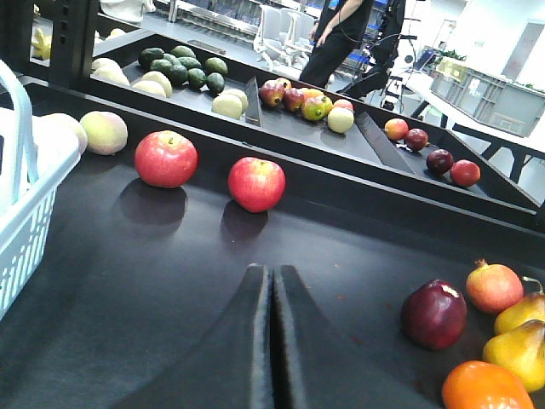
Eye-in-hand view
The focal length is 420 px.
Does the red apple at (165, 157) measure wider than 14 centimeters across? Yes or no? No.
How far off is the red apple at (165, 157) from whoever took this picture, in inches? 26.0 inches.
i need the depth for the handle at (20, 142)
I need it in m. 0.288 meters.
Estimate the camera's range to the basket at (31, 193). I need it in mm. 320 millimeters.
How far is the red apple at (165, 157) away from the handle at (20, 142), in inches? 14.7 inches.
